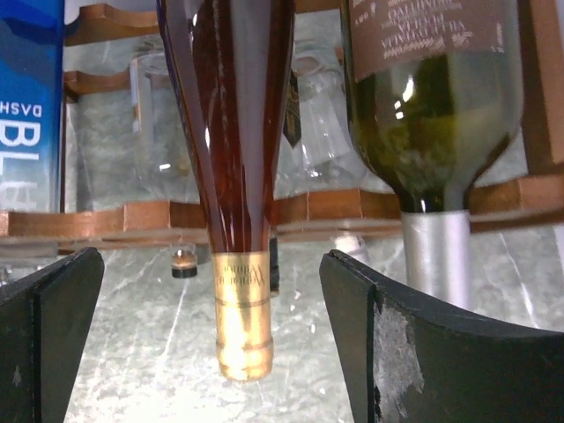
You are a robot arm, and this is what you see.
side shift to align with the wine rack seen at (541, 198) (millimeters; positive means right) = 147
